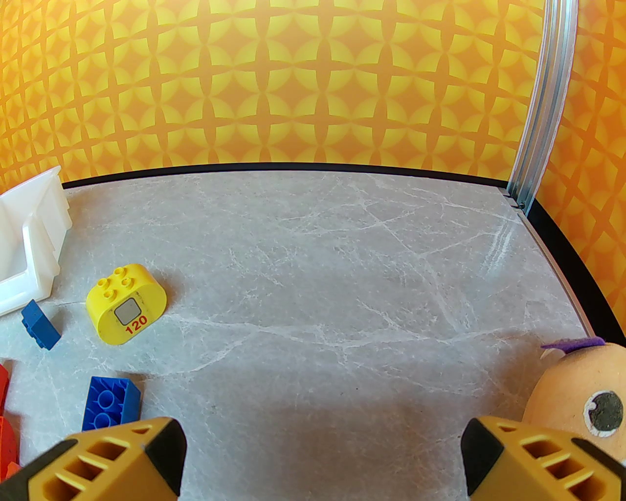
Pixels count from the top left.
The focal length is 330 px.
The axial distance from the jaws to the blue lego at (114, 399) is 1.7 inches.
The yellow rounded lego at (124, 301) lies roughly 6.9 inches from the fingertips.
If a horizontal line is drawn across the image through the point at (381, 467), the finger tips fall above it.
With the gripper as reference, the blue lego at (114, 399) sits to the left.
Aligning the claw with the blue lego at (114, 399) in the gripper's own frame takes 4.8 inches left and 2.2 inches down.
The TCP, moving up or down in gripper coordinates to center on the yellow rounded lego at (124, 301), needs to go 1.1 inches down.
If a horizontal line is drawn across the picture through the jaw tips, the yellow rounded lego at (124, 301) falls above it.
